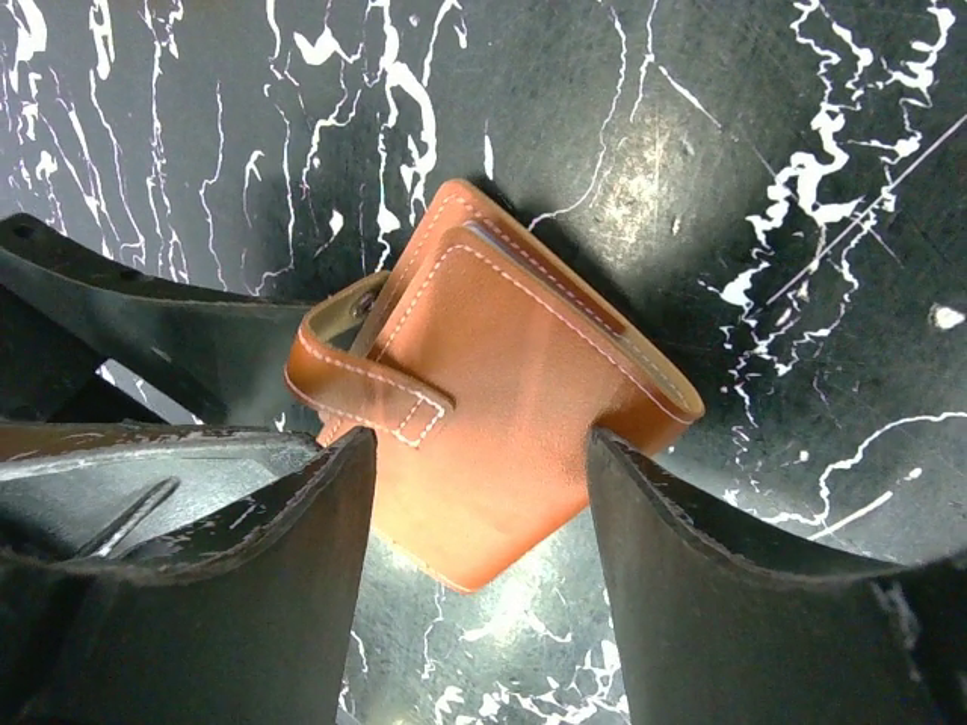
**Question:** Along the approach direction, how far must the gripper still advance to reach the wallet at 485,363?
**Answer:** Still 1.2 centimeters.

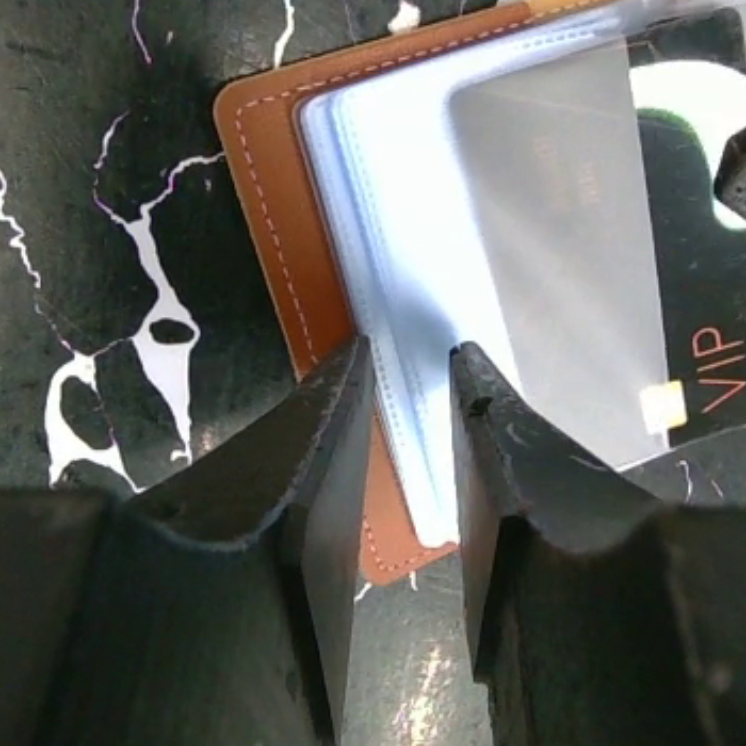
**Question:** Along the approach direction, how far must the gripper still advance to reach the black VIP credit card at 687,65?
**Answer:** Still 3.7 centimeters.

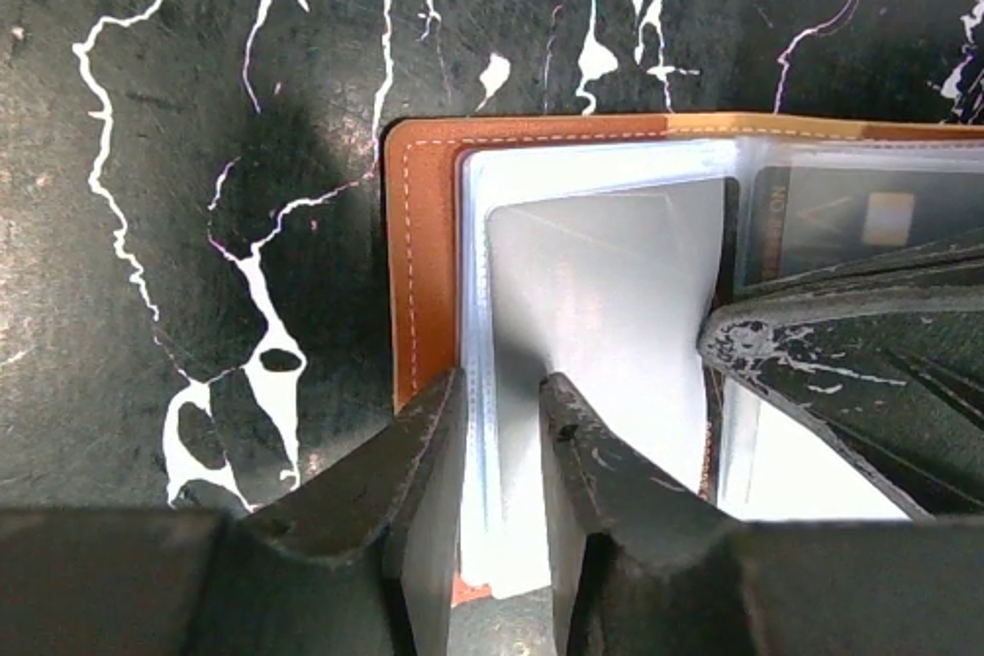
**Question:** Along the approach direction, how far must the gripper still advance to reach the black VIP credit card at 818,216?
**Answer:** Still 3.1 centimeters.

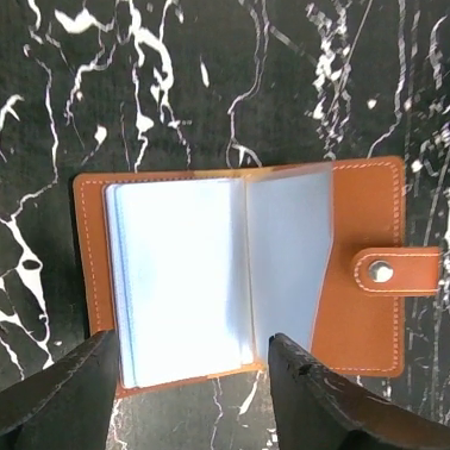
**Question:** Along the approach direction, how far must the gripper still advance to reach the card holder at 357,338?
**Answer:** Still 4.2 centimeters.

